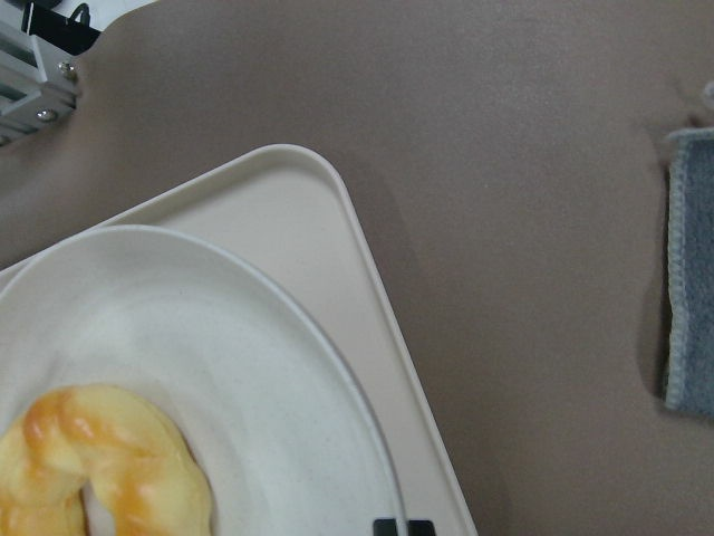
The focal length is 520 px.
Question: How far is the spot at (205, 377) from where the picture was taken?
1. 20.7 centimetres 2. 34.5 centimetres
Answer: 1

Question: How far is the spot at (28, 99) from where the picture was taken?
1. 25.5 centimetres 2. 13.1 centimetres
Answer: 1

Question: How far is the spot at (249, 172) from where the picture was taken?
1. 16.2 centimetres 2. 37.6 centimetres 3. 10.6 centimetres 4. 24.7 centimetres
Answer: 4

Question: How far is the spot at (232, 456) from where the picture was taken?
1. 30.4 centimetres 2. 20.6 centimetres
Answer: 2

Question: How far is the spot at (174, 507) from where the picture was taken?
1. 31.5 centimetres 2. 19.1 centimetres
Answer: 2

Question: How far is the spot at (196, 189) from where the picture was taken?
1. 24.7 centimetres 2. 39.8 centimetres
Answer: 1

